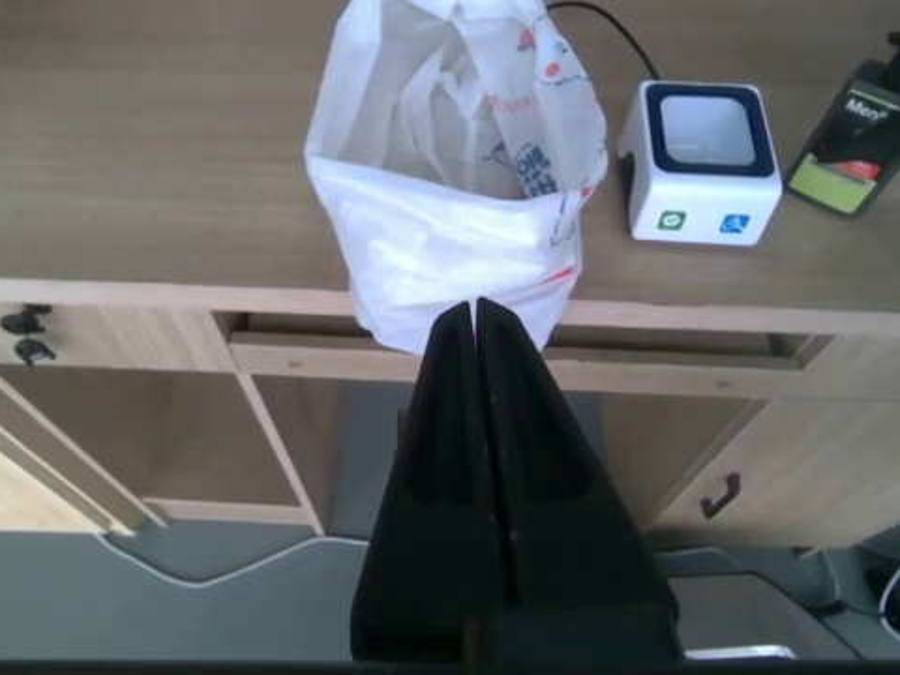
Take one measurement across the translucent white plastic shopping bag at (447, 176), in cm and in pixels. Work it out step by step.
True size ≈ 18.3 cm
Edges: (310, 176), (602, 176)
Size in pixels = 602 - 310 = 292 px
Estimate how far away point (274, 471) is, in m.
1.029
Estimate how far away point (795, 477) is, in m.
0.739
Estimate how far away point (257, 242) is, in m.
0.487
